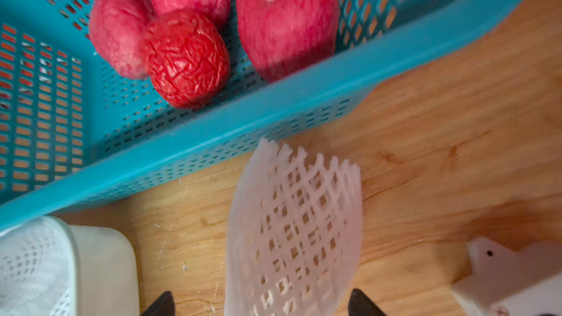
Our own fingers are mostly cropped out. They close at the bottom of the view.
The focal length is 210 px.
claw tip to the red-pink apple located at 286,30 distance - 13.8 cm
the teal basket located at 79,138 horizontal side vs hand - left
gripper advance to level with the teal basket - 17.1 cm
